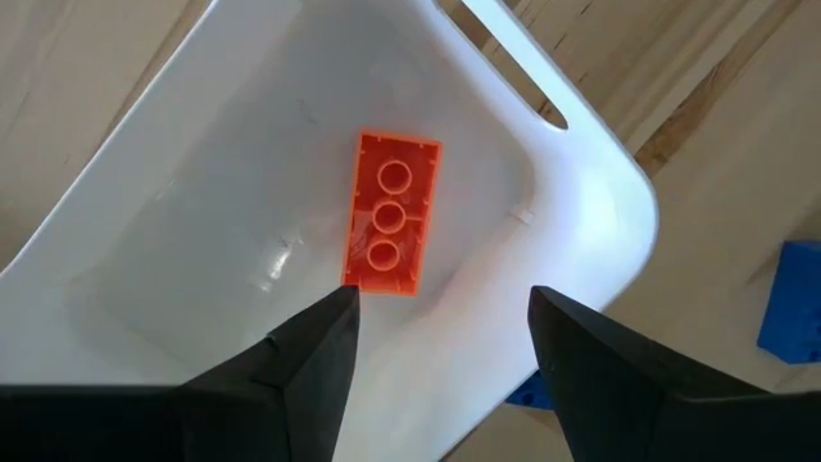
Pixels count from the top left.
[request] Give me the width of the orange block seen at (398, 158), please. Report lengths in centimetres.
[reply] 3.1
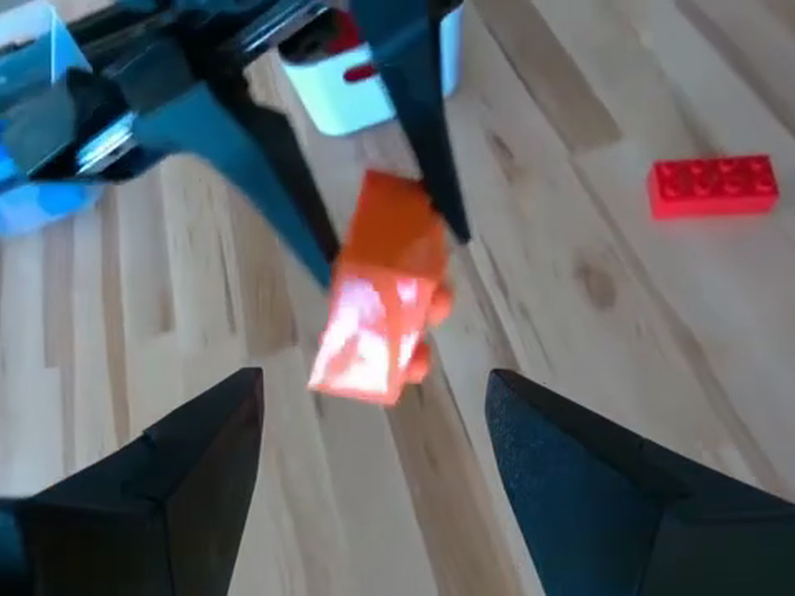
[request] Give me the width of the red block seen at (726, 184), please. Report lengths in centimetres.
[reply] 3.5
